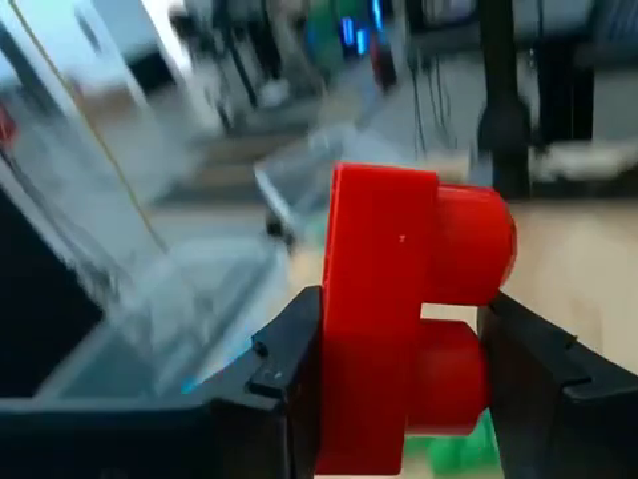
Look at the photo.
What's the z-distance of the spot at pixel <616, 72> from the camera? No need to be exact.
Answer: 95cm
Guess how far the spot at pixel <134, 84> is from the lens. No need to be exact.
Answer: 459cm
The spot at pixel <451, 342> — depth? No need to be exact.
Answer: 9cm
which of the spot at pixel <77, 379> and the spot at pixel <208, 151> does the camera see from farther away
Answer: the spot at pixel <208, 151>
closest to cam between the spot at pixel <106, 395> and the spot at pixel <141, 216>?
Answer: the spot at pixel <106, 395>
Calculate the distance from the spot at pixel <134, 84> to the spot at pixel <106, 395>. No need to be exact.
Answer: 476cm
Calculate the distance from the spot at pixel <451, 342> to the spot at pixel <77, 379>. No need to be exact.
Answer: 47cm
